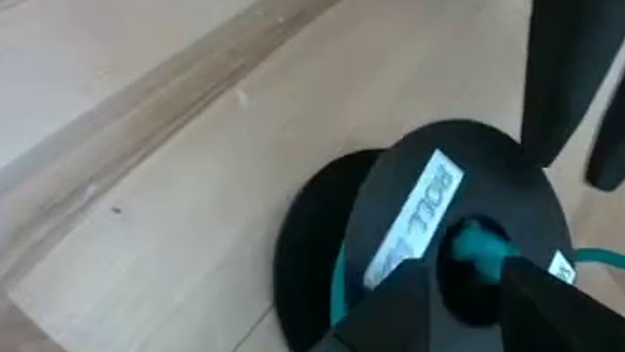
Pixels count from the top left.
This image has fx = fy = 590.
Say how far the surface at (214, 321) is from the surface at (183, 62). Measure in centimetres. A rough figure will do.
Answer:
It's about 6 centimeters.
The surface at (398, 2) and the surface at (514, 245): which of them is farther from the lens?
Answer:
That would be the surface at (398, 2).
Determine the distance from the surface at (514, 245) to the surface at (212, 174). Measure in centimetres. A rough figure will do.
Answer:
Estimated: 7 centimeters.
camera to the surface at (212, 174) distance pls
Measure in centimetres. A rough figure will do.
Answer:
14 centimeters, roughly.
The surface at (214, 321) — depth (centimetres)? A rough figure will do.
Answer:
Roughly 13 centimeters from the viewpoint.
